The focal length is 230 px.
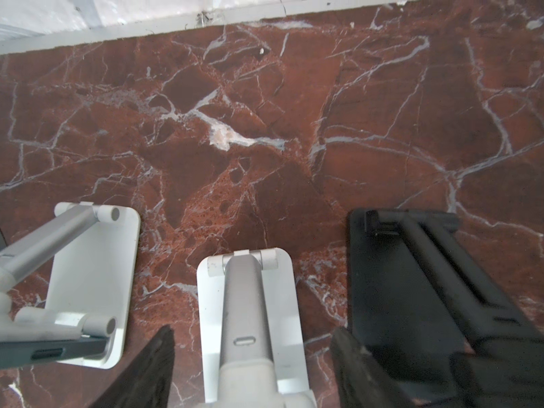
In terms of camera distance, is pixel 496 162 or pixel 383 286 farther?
pixel 496 162

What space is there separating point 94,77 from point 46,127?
0.199ft

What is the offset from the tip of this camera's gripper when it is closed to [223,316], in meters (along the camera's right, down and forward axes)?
(-0.015, -0.001, 0.013)

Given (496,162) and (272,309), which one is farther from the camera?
(496,162)

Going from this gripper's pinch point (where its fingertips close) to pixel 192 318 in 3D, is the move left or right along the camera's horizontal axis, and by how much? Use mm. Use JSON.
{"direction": "left", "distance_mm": 52}

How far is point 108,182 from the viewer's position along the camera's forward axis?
7.22 inches

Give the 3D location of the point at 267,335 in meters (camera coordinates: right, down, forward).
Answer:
(-0.002, 0.051, 0.096)

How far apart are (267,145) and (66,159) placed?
0.581ft

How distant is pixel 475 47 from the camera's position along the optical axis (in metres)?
0.206

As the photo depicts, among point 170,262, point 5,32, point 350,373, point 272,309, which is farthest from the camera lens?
point 5,32

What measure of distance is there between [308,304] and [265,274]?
43 mm

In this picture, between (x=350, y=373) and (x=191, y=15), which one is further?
(x=191, y=15)

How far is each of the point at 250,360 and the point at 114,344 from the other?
13.5cm

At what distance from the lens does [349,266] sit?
0.170 metres

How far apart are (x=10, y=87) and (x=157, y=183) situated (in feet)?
0.583

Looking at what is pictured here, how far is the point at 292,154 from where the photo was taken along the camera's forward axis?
18.9 centimetres

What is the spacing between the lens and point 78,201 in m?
0.180

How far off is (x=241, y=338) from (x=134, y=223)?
0.420 feet

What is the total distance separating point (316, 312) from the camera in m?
0.171

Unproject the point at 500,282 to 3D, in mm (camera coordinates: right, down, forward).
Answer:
(160, 51, 177)

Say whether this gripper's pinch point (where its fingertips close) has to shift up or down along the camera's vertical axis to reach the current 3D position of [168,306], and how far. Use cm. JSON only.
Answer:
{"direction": "down", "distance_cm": 2.2}

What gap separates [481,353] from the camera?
91mm

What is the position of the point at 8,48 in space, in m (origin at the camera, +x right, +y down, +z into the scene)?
(-0.287, -0.158, 0.224)

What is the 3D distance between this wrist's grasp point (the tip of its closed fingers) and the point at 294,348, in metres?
0.071

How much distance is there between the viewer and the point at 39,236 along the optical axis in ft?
0.400

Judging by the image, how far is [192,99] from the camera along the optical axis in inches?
7.73

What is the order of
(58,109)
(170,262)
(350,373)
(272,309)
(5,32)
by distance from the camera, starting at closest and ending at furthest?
(350,373) → (272,309) → (170,262) → (58,109) → (5,32)
